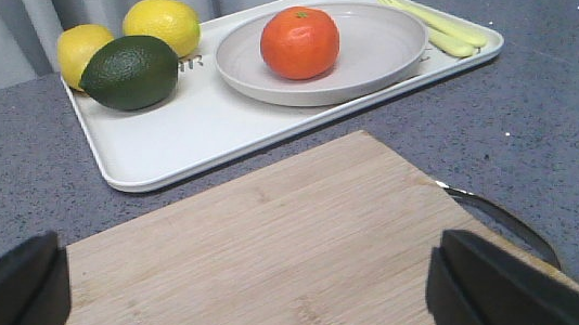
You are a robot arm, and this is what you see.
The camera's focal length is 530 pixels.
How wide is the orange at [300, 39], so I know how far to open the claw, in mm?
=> 69
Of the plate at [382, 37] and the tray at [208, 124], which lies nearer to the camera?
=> tray
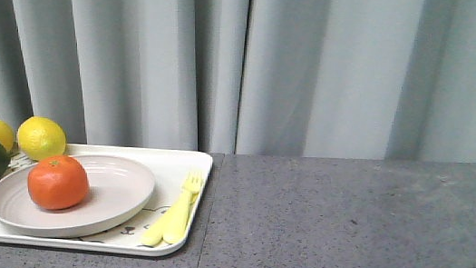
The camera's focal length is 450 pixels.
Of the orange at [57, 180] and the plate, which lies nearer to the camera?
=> orange
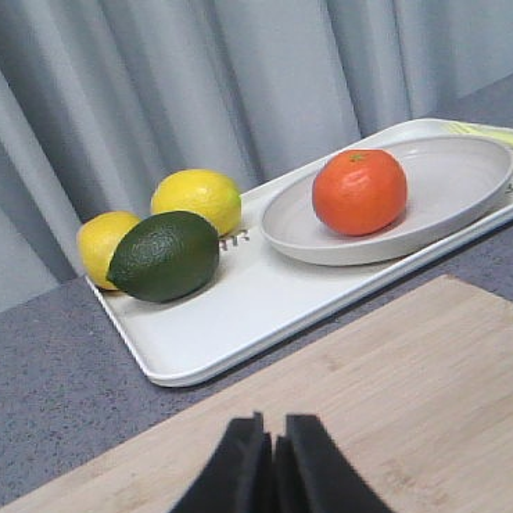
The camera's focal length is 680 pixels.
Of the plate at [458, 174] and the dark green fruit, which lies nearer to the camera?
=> dark green fruit
